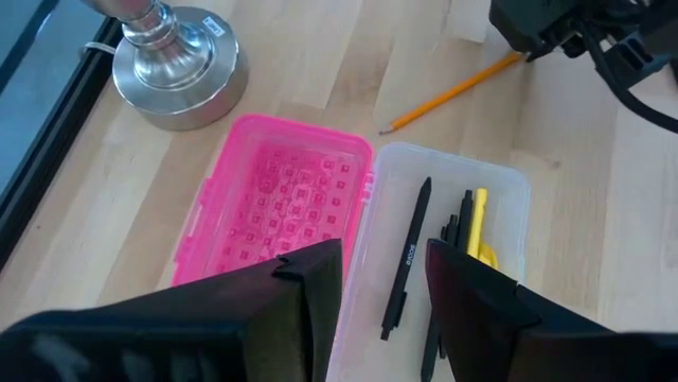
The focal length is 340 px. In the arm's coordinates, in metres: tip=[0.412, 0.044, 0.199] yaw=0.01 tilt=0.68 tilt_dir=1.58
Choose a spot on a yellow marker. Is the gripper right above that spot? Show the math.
Yellow marker: pixel (481, 192)
Where the gripper would land: (354, 292)
Gap right in the image ≈ 0.118 m
Gap up in the image ≈ 0.087 m
Image right, in the arm's axes = (cos(yaw), sin(yaw)) = (cos(0.01), sin(0.01)) = (1.000, 0.010)
Image up, in the arm's axes = (-sin(yaw), cos(yaw)) = (-0.010, 1.000)
Move = gap right × image right + gap up × image up = 0.118 × (1.000, 0.010) + 0.087 × (-0.010, 1.000) = (0.117, 0.088) m
Goal = tip + move = (0.412, 0.044) + (0.117, 0.088) = (0.529, 0.132) m
Length of the move = √(0.117² + 0.088²) = 0.146 m
Lined up (within 0.02 m)? 0.146 ≥ 0.02, so no
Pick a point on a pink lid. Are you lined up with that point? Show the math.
Pink lid: pixel (279, 202)
Where the gripper would land: (354, 292)
Gap right in the image ≈ -0.070 m
Gap up in the image ≈ 0.083 m
Image right, in the arm's axes = (cos(yaw), sin(yaw)) = (cos(0.01), sin(0.01)) = (1.000, 0.010)
Image up, in the arm's axes = (-sin(yaw), cos(yaw)) = (-0.010, 1.000)
Move = gap right × image right + gap up × image up = -0.070 × (1.000, 0.010) + 0.083 × (-0.010, 1.000) = (-0.071, 0.082) m
Goal = tip + move = (0.412, 0.044) + (-0.071, 0.082) = (0.341, 0.126) m
Length of the move = √((-0.071)² + 0.082²) = 0.108 m
Lined up (within 0.02 m)? 0.108 ≥ 0.02, so no
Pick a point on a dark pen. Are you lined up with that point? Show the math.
Dark pen: pixel (398, 295)
Where the gripper would land: (354, 292)
Gap right in the image ≈ 0.038 m
Gap up in the image ≈ -0.003 m
Image right, in the arm's axes = (cos(yaw), sin(yaw)) = (cos(0.01), sin(0.01)) = (1.000, 0.010)
Image up, in the arm's axes = (-sin(yaw), cos(yaw)) = (-0.010, 1.000)
Move = gap right × image right + gap up × image up = 0.038 × (1.000, 0.010) + (-0.003) × (-0.010, 1.000) = (0.038, -0.003) m
Goal = tip + move = (0.412, 0.044) + (0.038, -0.003) = (0.450, 0.041) m
Length of the move = √(0.038² + (-0.003)²) = 0.038 m
Lined up (within 0.02 m)? 0.038 ≥ 0.02, so no
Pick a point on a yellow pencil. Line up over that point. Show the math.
Yellow pencil: pixel (510, 59)
Where the gripper would land: (354, 292)
Gap right in the image ≈ 0.170 m
Gap up in the image ≈ 0.237 m
Image right, in the arm's axes = (cos(yaw), sin(yaw)) = (cos(0.01), sin(0.01)) = (1.000, 0.010)
Image up, in the arm's axes = (-sin(yaw), cos(yaw)) = (-0.010, 1.000)
Move = gap right × image right + gap up × image up = 0.170 × (1.000, 0.010) + 0.237 × (-0.010, 1.000) = (0.168, 0.239) m
Goal = tip + move = (0.412, 0.044) + (0.168, 0.239) = (0.580, 0.283) m
Length of the move = √(0.168² + 0.239²) = 0.292 m
Lined up before the move (within 0.02 m)? 0.292 ≥ 0.02, so no
